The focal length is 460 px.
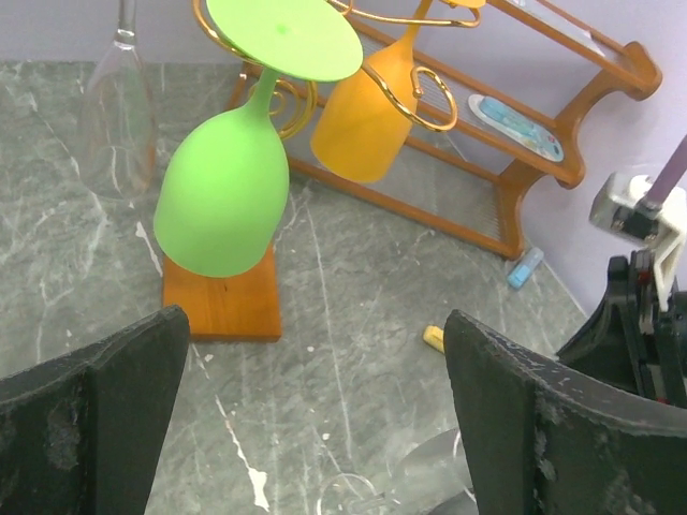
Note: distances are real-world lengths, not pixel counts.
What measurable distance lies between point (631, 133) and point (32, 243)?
0.799 meters

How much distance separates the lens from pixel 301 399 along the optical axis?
0.476 meters

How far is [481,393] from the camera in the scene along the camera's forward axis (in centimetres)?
11.2

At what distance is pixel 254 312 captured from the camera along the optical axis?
488 mm

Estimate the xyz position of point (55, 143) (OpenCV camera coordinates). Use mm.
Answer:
(-331, -131, 522)

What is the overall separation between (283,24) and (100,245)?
361 mm

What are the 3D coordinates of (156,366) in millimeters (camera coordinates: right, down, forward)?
(-49, 29, 120)

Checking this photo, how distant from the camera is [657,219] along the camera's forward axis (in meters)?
0.262

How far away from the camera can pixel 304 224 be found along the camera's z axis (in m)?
0.613

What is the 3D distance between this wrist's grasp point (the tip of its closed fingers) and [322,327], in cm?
39.2

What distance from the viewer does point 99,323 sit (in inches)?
17.03

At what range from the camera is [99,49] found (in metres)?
0.614

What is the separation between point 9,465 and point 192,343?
0.412 m

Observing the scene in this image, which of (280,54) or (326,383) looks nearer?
(280,54)

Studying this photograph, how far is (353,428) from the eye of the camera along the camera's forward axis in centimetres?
48.2

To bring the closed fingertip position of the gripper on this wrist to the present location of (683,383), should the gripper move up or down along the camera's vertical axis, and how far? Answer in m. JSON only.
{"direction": "down", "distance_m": 0.059}

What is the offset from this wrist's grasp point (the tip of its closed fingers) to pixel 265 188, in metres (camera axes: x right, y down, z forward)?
(-0.036, -0.059, 0.121)

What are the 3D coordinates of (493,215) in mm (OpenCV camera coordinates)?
(256, -72, 800)

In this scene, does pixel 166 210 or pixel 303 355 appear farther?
pixel 303 355

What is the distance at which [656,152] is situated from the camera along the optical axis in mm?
677

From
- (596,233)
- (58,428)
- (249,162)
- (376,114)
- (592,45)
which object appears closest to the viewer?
(58,428)

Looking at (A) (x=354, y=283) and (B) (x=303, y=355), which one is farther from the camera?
(A) (x=354, y=283)

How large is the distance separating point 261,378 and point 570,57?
0.668 m

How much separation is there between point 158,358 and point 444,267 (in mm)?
592

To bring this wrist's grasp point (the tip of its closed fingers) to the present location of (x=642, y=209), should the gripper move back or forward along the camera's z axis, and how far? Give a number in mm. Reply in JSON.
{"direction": "forward", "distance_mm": 114}

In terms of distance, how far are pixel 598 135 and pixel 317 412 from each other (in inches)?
24.06

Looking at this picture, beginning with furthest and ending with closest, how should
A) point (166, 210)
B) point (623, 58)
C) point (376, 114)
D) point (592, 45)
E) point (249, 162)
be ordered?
point (623, 58), point (592, 45), point (376, 114), point (166, 210), point (249, 162)
